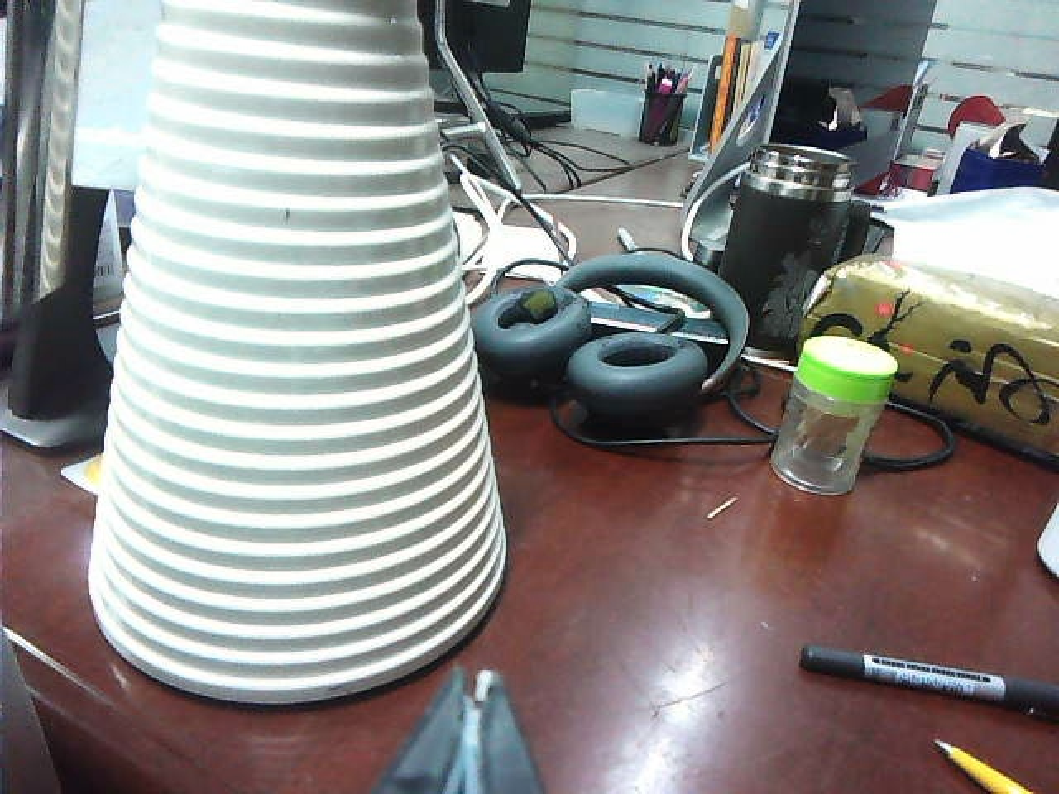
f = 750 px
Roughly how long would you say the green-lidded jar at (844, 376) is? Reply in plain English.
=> Looks like 0.090 metres.
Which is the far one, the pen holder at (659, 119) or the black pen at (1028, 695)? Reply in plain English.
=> The pen holder is deeper.
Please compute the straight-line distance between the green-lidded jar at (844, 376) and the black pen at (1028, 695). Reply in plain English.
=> About 0.168 metres apart.
